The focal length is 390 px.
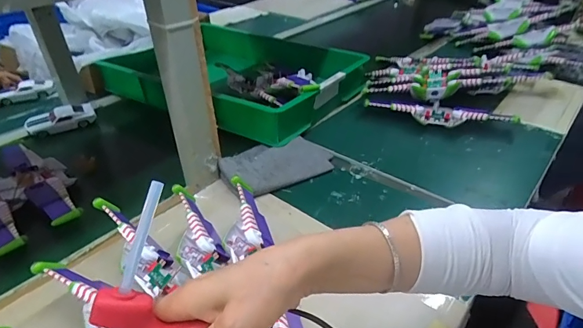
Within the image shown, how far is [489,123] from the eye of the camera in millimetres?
760

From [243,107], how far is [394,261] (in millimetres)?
461

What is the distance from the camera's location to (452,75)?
0.83 metres

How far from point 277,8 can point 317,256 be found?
2030 millimetres

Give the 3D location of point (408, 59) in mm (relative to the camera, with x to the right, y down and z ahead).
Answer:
(298, -265, 1003)

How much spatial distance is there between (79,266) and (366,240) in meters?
0.40

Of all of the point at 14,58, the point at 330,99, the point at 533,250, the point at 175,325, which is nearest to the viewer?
the point at 175,325

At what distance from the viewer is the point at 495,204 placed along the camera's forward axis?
0.62 meters

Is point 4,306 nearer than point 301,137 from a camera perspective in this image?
Yes

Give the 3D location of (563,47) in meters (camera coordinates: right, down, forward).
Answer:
(0.759, -0.325, 1.099)

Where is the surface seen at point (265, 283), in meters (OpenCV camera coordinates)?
(-0.018, 0.080, 0.264)

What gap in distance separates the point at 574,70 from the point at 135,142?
1.12 meters

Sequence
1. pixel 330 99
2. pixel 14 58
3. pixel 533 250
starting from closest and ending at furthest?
pixel 533 250 < pixel 330 99 < pixel 14 58

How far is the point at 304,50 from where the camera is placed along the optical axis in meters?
1.00

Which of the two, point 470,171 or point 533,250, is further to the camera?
point 470,171

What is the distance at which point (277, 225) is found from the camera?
0.57 meters

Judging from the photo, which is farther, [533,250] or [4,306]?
[4,306]

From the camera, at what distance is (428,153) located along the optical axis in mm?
718

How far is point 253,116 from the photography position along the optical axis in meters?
0.70

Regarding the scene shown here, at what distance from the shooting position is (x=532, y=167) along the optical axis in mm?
680

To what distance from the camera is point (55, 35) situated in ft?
2.63

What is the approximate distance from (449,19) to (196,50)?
1025mm

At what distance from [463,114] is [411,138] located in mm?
110
